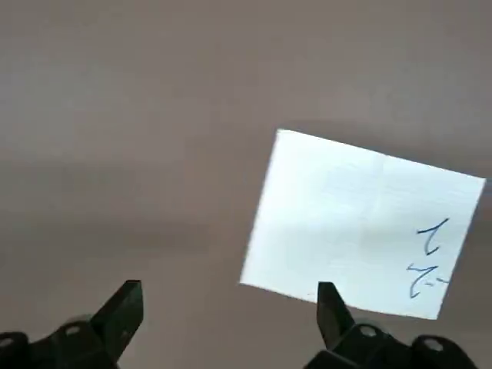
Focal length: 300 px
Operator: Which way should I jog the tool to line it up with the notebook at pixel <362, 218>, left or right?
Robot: right
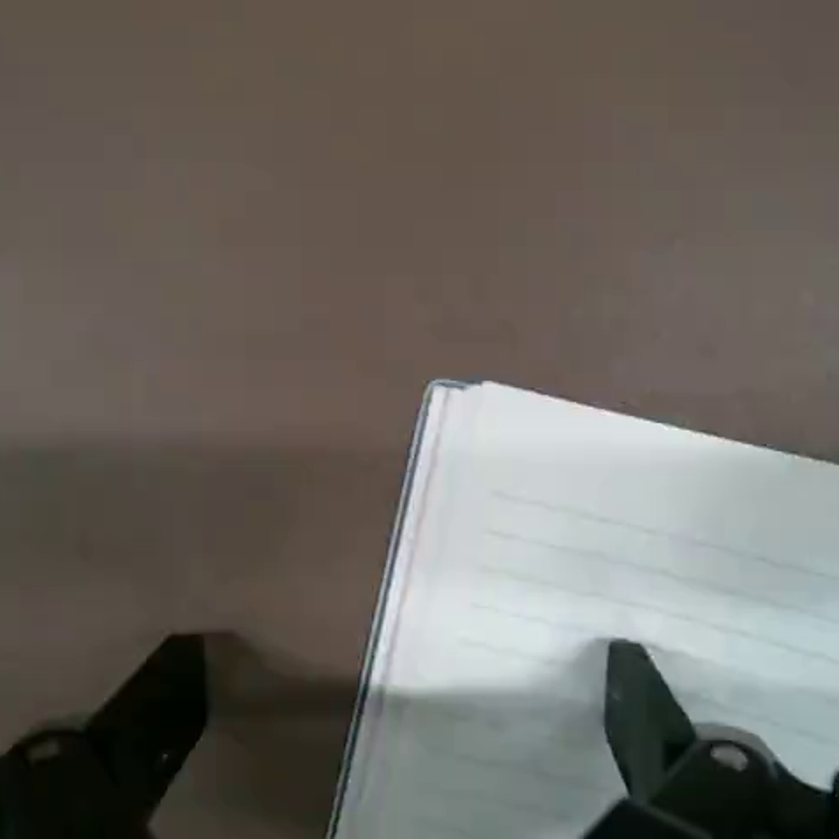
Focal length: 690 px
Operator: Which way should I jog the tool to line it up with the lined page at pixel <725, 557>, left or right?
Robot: right
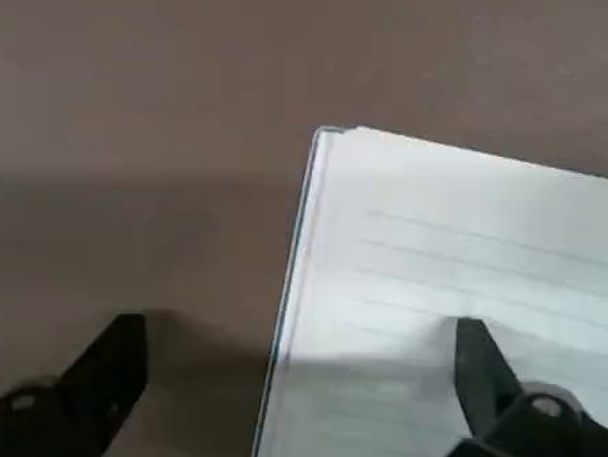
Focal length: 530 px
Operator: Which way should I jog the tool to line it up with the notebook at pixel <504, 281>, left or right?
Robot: right
